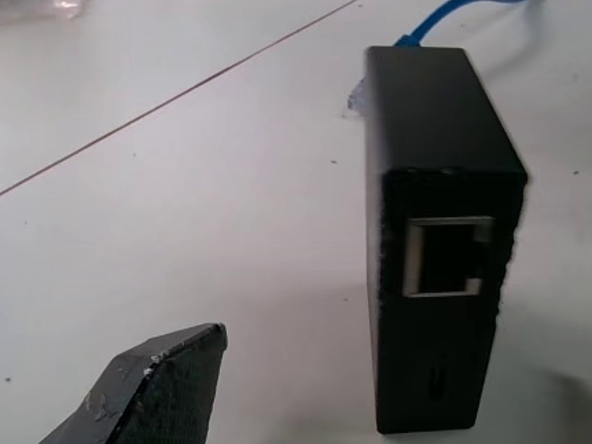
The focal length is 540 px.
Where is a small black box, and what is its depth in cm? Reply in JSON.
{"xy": [436, 230], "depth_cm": 7.5}
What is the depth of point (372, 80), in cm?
9.3
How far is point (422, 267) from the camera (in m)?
0.079
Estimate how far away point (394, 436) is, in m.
0.105
